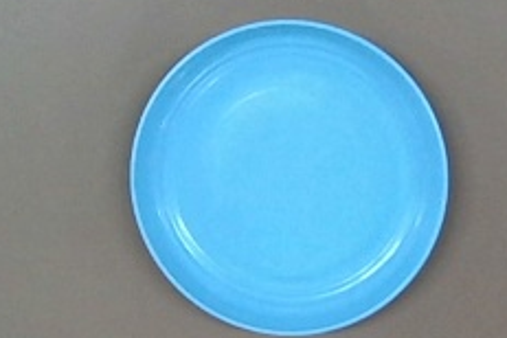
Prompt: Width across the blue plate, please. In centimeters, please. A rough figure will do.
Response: 20 cm

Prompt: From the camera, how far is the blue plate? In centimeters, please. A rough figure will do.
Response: 55 cm

